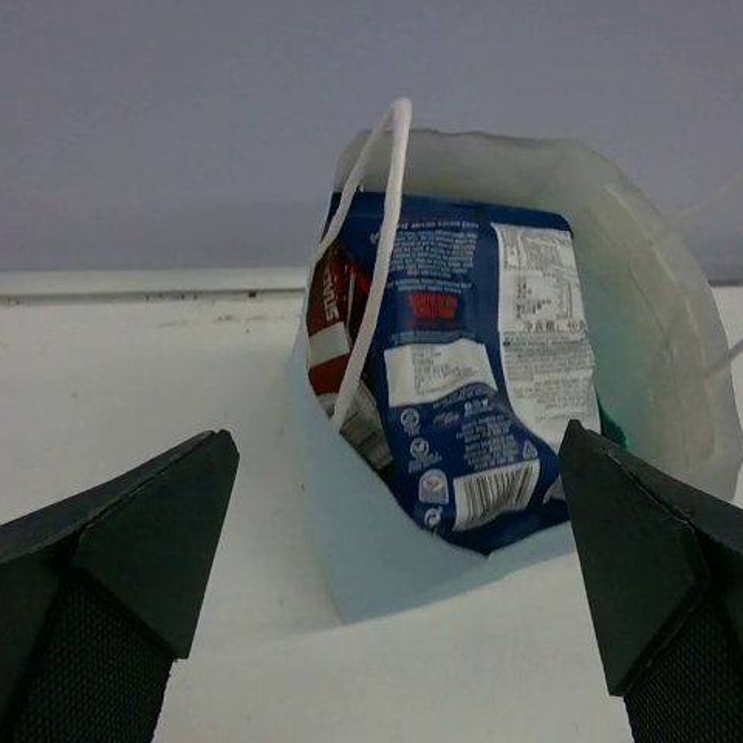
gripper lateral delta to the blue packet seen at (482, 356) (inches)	right: 1.4
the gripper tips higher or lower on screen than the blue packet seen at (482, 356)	lower
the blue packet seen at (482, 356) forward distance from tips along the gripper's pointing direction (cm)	11.1
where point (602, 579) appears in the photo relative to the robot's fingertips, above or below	below
